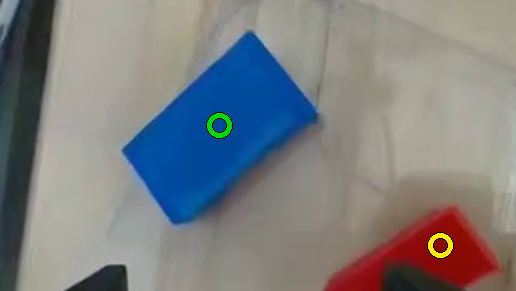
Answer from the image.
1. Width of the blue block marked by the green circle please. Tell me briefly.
My estimate is 36mm.
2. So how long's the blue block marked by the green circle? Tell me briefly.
close to 62mm
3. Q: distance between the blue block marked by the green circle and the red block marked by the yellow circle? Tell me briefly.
About 79mm apart.
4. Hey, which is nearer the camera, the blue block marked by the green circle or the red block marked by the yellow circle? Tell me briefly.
The closer one is the red block.
